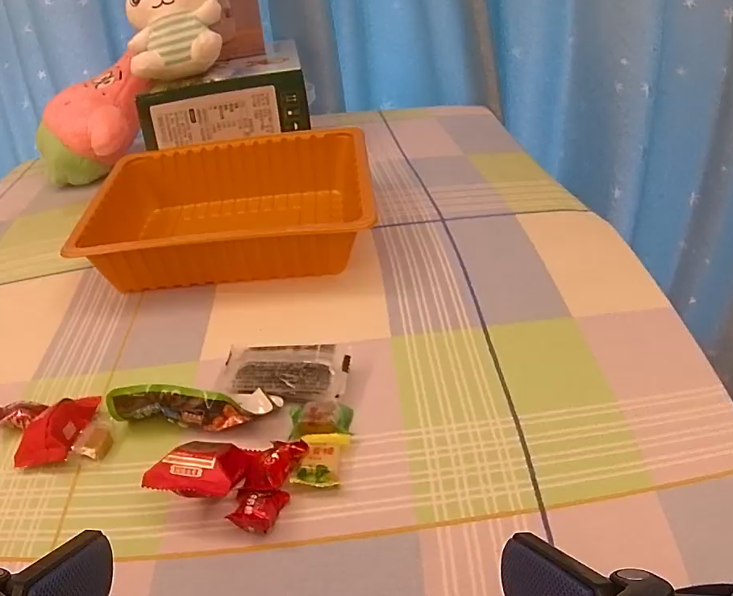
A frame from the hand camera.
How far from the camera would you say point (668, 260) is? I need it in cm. 110.4 cm.
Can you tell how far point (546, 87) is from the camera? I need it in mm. 968 mm.
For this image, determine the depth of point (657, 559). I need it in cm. 28.3 cm.
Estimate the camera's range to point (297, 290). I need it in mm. 514 mm.
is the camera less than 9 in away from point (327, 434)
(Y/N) N.
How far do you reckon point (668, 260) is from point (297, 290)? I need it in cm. 89.1 cm.
